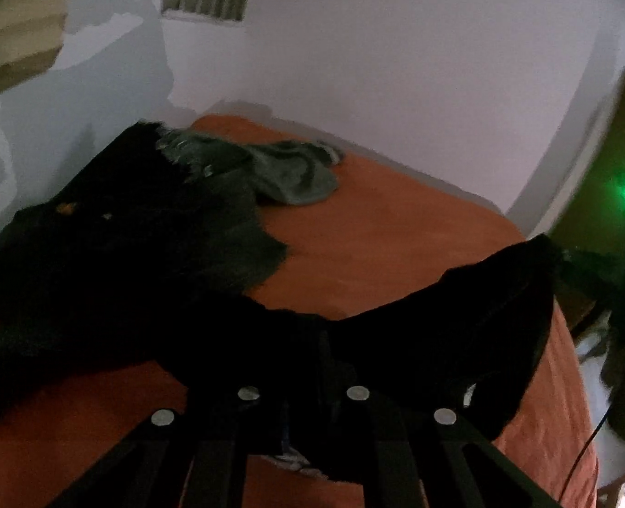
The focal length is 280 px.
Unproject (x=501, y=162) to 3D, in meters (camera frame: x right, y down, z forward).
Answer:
(0.936, -0.455, 1.122)

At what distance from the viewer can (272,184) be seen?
62.0cm

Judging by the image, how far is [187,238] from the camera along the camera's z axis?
0.456 meters

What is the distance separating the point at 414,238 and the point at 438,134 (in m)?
0.680

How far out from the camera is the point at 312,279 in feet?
1.783

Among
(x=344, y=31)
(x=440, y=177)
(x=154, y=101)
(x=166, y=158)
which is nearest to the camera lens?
(x=166, y=158)

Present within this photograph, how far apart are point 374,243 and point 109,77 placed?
0.764 metres

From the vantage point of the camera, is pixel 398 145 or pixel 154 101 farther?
pixel 398 145

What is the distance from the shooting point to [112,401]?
27.2cm

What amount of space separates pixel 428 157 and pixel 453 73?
0.427 meters

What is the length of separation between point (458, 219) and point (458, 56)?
2.379 ft

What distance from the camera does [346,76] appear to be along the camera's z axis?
1039 mm

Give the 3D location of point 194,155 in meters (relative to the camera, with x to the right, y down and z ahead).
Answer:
(-0.213, -0.181, 0.465)

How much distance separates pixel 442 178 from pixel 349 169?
1.990 ft

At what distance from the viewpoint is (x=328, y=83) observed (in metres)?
1.068

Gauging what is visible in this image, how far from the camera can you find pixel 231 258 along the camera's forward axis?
19.38 inches

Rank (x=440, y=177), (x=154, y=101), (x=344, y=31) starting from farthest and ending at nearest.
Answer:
(x=440, y=177), (x=344, y=31), (x=154, y=101)

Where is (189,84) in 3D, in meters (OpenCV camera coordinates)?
(-0.415, -0.586, 0.782)

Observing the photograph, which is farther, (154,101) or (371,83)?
(371,83)

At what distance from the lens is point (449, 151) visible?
3.801ft

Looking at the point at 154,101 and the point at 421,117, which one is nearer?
the point at 154,101

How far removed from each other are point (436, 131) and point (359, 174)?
20.81 inches

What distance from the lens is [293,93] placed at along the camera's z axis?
43.95 inches
